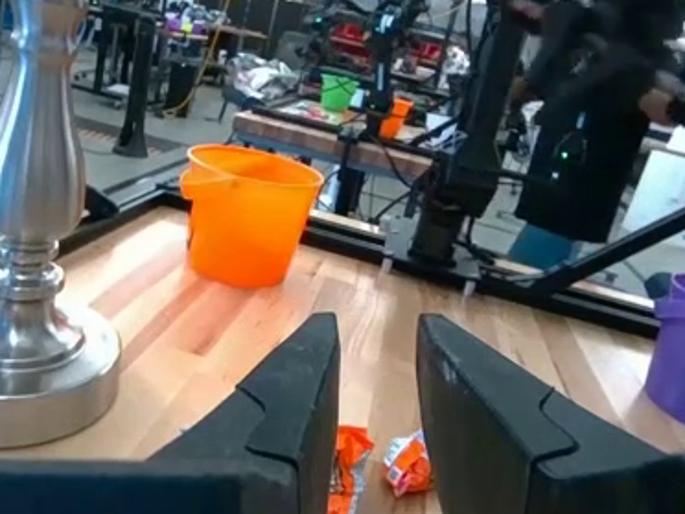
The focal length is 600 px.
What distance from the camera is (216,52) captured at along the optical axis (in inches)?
222.13

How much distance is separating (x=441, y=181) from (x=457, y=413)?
2.208ft

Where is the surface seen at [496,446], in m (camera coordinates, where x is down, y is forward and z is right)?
(0.021, 0.069, 0.017)

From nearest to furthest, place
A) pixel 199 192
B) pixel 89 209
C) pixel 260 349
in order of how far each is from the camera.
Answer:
pixel 260 349
pixel 199 192
pixel 89 209

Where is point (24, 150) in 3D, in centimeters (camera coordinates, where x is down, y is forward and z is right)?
(-5.8, 31.8, -17.3)

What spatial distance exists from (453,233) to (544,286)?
0.14 m

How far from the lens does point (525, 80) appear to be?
1.505 feet

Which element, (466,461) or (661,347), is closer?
(466,461)

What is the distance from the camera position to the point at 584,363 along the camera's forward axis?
0.66 metres

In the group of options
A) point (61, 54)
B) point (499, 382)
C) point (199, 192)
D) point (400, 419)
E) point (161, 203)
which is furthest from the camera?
point (161, 203)

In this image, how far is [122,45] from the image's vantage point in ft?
17.77

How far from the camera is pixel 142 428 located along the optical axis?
0.38 meters

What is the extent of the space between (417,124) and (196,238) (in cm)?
179.0

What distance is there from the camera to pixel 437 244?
0.79 metres

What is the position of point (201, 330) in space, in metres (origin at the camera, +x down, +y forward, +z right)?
(0.063, 0.514, -0.122)

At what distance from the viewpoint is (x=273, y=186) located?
0.58 meters

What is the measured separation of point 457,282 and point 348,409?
0.37 meters

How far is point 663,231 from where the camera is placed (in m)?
0.76

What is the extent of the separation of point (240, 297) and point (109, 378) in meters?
0.22

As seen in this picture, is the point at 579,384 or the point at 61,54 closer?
the point at 61,54

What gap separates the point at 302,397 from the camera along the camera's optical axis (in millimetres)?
73

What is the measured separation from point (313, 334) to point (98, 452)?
1.011 ft
